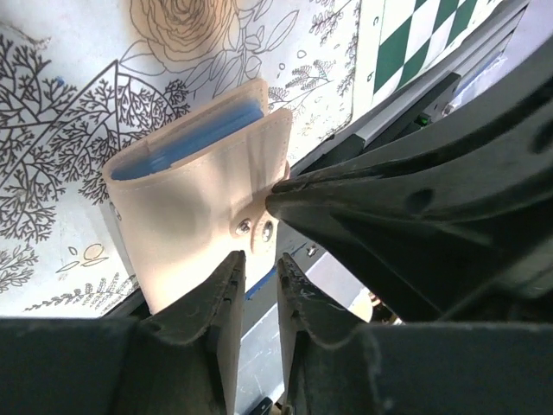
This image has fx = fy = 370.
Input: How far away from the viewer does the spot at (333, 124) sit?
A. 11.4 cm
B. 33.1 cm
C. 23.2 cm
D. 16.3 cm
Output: C
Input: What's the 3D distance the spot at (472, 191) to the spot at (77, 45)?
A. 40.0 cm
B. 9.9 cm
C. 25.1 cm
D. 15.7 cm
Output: B
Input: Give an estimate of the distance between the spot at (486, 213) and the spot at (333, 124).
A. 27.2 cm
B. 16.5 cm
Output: B
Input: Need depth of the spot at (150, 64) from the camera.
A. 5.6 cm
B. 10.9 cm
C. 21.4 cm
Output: B
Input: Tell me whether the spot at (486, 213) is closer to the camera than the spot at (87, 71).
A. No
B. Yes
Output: B
